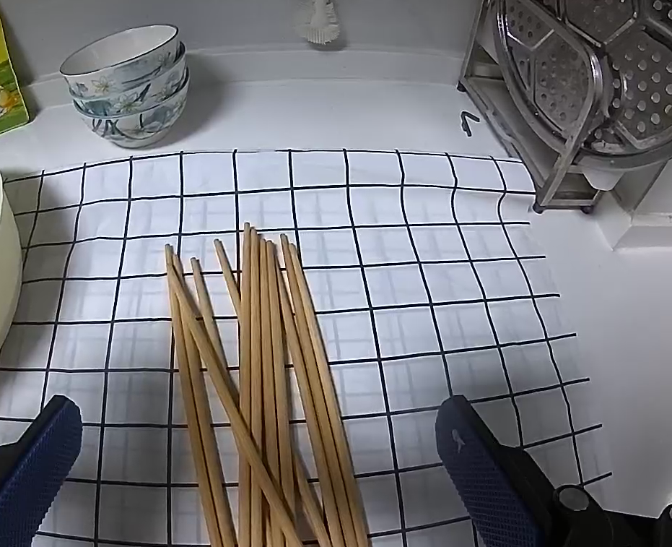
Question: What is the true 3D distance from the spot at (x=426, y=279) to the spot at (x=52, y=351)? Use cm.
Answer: 29.2

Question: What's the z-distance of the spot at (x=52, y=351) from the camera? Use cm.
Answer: 27.2

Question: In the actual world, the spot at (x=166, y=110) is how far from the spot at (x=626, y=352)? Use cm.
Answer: 47.3

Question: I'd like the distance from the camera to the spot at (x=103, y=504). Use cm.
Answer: 22.1

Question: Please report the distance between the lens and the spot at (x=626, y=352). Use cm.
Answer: 33.3

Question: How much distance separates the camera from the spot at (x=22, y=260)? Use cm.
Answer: 31.2

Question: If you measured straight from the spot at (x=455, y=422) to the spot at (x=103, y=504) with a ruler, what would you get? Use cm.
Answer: 23.4

